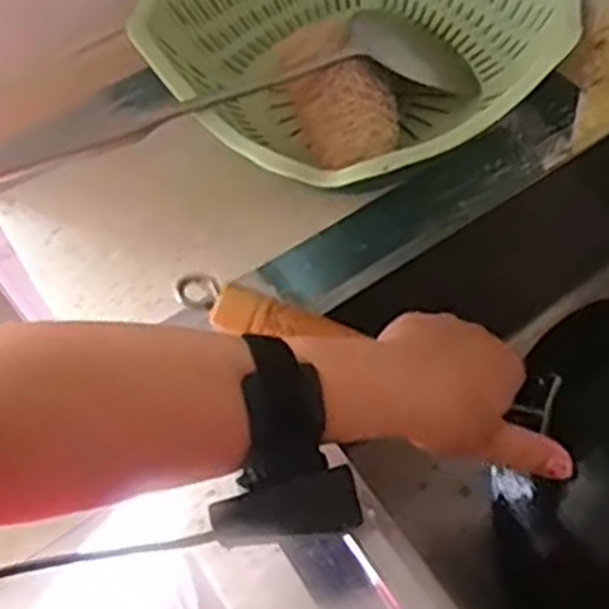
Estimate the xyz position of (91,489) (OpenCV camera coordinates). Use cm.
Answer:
(-9.2, 8.1, 39.9)

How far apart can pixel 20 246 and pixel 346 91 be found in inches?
9.77

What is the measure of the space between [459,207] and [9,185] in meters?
0.328

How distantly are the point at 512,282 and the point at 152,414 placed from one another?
352mm

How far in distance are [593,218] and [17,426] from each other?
461mm

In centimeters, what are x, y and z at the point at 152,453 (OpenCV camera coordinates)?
(-6.7, 6.6, 40.3)

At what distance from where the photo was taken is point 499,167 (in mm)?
600

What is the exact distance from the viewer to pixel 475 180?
0.599 meters

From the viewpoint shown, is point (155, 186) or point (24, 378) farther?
point (155, 186)

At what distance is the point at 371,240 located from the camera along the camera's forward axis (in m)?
0.584

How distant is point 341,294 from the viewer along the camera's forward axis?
1.856ft

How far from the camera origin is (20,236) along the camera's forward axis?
62.1cm

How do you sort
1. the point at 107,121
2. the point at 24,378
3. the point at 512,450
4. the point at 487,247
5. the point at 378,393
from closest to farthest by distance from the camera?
the point at 24,378
the point at 378,393
the point at 512,450
the point at 107,121
the point at 487,247

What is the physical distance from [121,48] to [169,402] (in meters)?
0.361

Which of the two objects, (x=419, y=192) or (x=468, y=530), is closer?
(x=419, y=192)

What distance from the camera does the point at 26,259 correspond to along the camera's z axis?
0.621 metres

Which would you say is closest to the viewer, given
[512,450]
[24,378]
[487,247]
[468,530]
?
[24,378]

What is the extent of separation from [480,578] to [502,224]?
26.1cm

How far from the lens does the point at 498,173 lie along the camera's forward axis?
0.598m

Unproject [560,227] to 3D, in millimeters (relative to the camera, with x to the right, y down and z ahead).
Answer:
(192, -58, 640)

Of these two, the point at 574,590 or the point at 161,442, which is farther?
the point at 574,590

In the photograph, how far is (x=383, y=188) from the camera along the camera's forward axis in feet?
1.986

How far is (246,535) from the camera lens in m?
0.426
